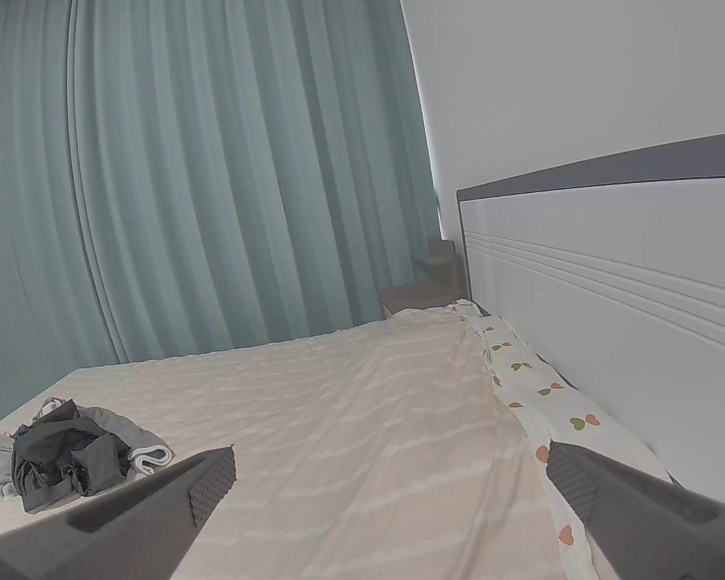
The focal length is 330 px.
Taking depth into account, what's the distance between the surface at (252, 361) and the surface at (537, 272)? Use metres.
0.980 meters
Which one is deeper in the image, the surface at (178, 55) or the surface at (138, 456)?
the surface at (178, 55)
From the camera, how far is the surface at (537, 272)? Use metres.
0.683 meters
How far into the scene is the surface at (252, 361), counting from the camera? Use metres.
1.186 meters
